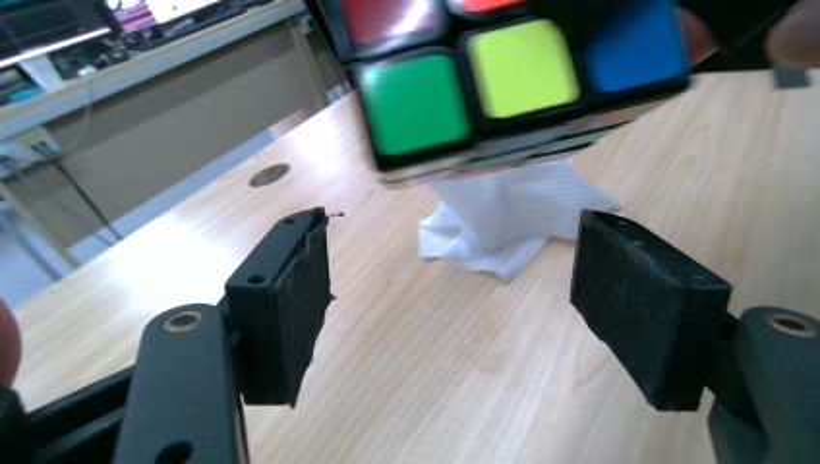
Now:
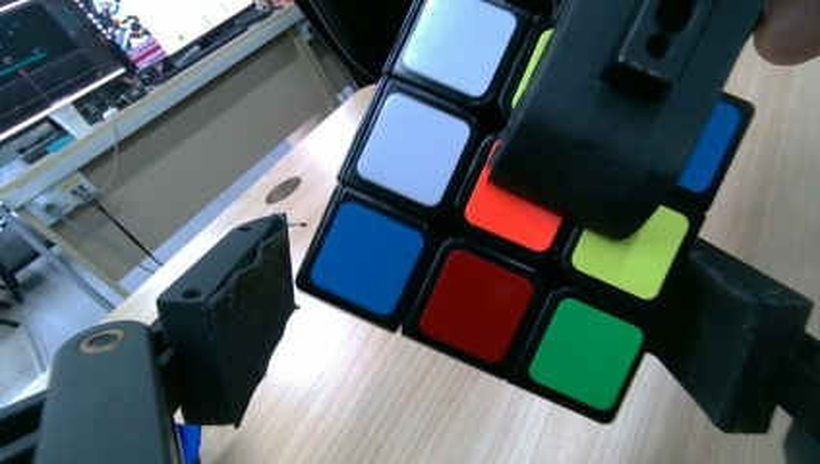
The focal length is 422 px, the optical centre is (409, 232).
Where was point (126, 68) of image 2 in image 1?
[111, 29]
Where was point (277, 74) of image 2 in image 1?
[270, 61]
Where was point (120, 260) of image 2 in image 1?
[74, 226]
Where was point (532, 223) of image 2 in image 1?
moved
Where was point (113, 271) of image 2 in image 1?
[63, 237]
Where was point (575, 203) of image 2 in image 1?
moved
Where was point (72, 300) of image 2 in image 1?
[11, 262]
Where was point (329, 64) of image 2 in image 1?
[323, 60]
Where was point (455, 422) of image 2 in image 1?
[435, 422]
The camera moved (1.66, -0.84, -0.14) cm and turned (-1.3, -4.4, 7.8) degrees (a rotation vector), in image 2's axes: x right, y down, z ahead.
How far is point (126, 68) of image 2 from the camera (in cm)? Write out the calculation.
Match in image 1: (111, 29)
Lens distortion: small
With the camera's turn undone = (111, 29) rotated by (1.3, 4.4, -7.8) degrees = (131, 67)
Parallax in x = 131 - 126 = 5 px, too small to triangulate
Estimated depth: about 167.4 cm
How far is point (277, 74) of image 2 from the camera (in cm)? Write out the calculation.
Match in image 1: (270, 61)
Lens distortion: small
With the camera's turn undone = (270, 61) rotated by (1.3, 4.4, -7.8) degrees = (282, 72)
Parallax in x = 282 - 277 = 5 px, too small to triangulate
Estimated depth: about 171.9 cm
